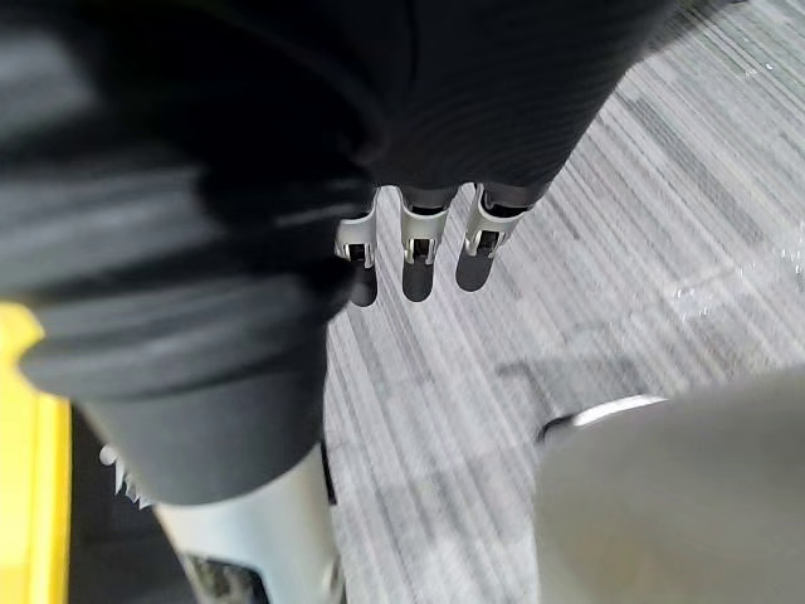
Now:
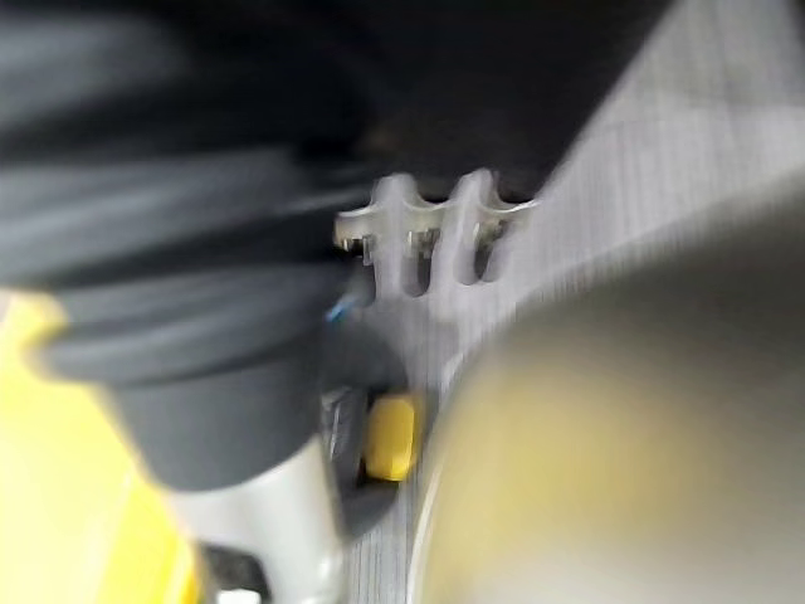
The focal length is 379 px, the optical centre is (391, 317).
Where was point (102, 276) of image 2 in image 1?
on the gripper
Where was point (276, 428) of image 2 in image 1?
on the gripper
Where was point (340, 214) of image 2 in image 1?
on the gripper
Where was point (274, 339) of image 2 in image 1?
on the gripper
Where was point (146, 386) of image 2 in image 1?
on the gripper
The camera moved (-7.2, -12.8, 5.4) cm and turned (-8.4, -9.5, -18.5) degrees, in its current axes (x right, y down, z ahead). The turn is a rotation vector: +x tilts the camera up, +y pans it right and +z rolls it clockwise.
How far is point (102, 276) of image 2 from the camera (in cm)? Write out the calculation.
Match in image 1: it moves with the camera, so can't triangulate
Estimated depth ≈ 5.1 cm
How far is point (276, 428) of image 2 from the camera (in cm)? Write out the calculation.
Match in image 1: it moves with the camera, so can't triangulate
Estimated depth ≈ 8.0 cm
